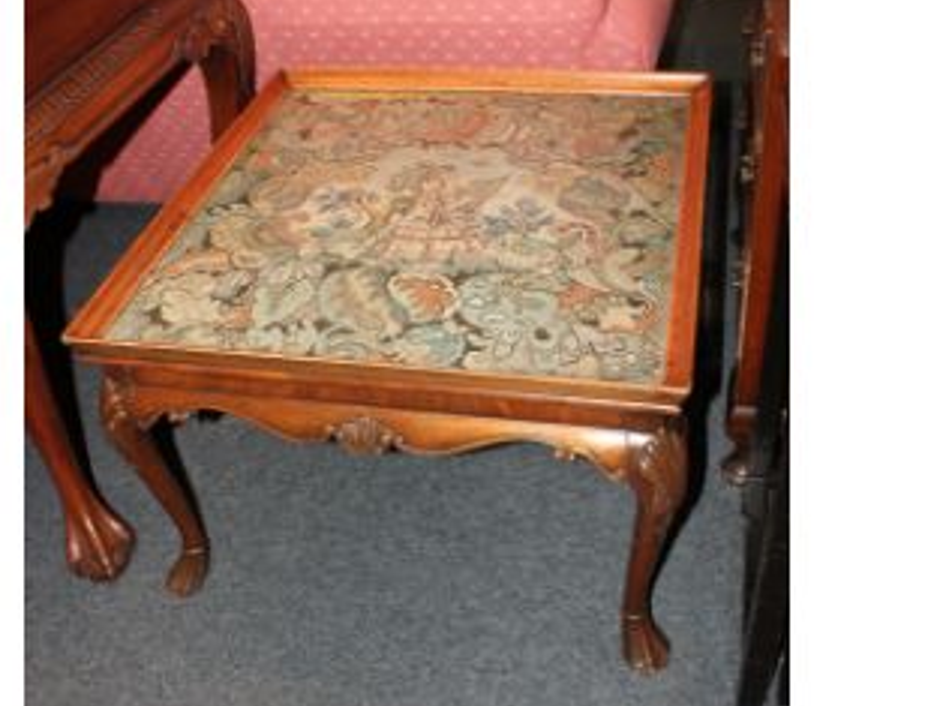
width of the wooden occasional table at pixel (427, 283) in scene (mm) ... 640
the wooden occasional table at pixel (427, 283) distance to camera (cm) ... 138
